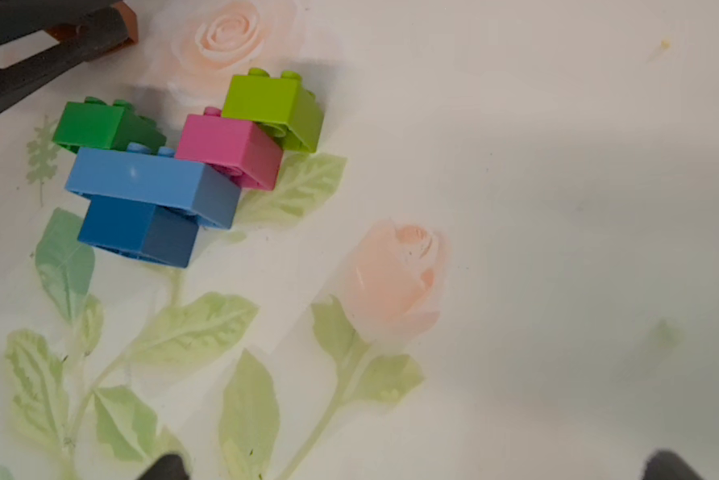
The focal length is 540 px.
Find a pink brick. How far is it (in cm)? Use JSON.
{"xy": [232, 147], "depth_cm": 22.4}
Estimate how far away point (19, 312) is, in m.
0.255
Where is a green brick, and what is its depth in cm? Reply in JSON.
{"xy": [264, 99], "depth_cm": 23.0}
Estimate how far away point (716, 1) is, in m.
0.239
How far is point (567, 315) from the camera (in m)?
0.209
